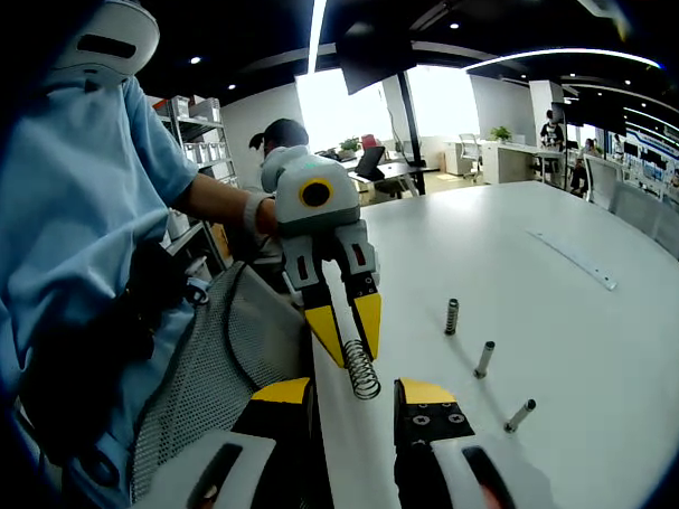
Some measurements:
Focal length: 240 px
**closest to cam between point column 394, row 232 and point column 402, row 115? Use a full sentence.**
In the depth comparison of point column 394, row 232 and point column 402, row 115, the closer one is point column 394, row 232.

**What distance separates point column 307, row 87 from the camera? Use a full sentence.**
From the look of it, point column 307, row 87 is 3.646 metres from the camera.

**how far apart point column 307, row 87 and point column 402, row 115
Use a full sentence.**
The distance separating point column 307, row 87 and point column 402, row 115 is roughly 1.853 metres.

**What's the depth to point column 382, row 245? Use a full sentence.**
The range from the camera to point column 382, row 245 is 0.574 metres.

**I need to know: is point column 530, row 200 over 0.4 metres from the camera?**
yes

**Camera distance of point column 244, row 335? Use a full sentence.**
The estimated depth of point column 244, row 335 from the camera is 0.272 metres.

**Find the depth of point column 335, row 426. Use a full sentence.**
The distance between the camera and point column 335, row 426 comes out to 0.215 metres.

